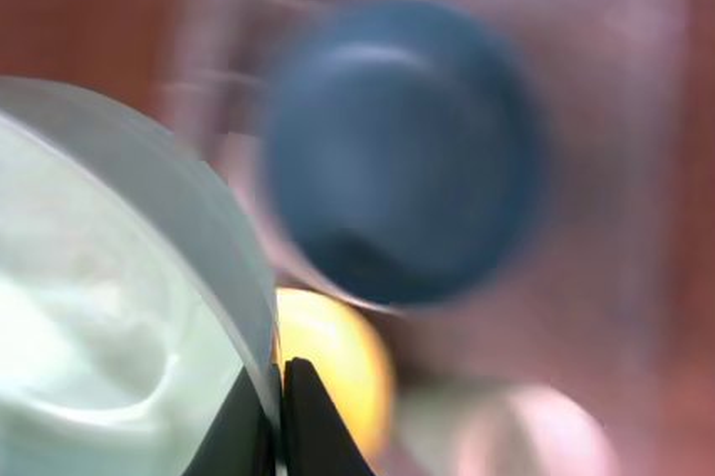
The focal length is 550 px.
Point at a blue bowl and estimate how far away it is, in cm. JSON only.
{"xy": [398, 144], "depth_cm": 39.3}
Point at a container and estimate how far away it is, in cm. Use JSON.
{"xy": [626, 17], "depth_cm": 50.4}
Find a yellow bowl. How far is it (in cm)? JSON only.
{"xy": [331, 362], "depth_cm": 32.3}
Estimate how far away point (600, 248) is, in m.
0.46
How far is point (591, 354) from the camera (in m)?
0.44
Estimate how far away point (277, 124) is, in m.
0.37
